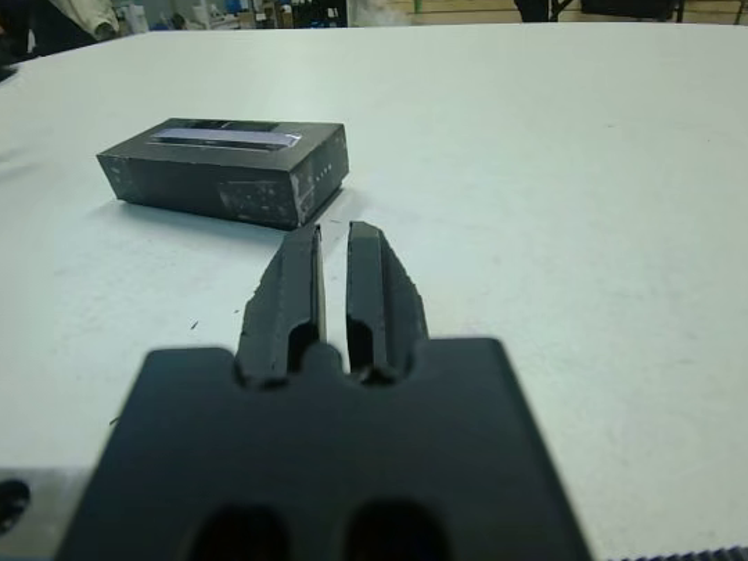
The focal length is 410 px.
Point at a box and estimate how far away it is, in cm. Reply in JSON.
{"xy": [225, 173], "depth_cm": 17.8}
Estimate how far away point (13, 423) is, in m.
0.110
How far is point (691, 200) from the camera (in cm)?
17.1
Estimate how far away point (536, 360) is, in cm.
11.3
